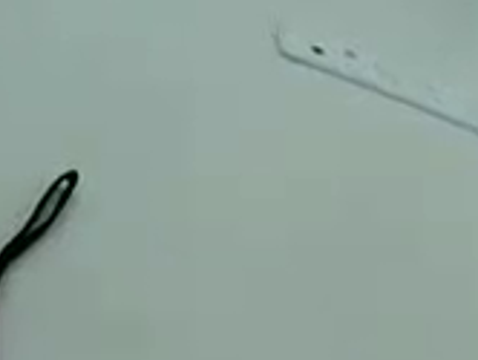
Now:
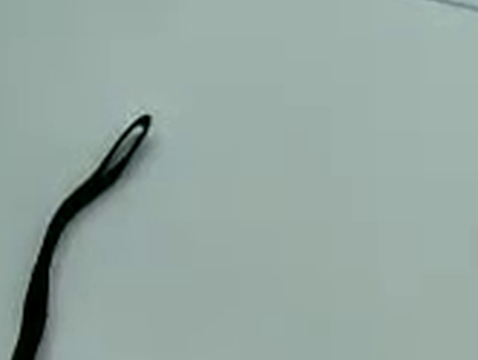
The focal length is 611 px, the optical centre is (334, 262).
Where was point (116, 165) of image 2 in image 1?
[43, 222]
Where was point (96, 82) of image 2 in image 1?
[13, 124]
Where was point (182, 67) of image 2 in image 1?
[93, 118]
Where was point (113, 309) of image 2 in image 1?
[47, 357]
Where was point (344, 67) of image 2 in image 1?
[237, 133]
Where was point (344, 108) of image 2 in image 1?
[238, 174]
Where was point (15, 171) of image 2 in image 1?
out of view
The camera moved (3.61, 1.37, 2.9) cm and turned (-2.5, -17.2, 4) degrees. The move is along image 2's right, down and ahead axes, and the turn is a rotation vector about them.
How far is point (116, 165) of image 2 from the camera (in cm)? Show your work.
Match in image 1: (43, 222)
Lens distortion: too large to triangulate
Depth ≈ 22.4 cm
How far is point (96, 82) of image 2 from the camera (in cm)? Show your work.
Match in image 1: (13, 124)
Lens distortion: too large to triangulate
Depth ≈ 26.2 cm
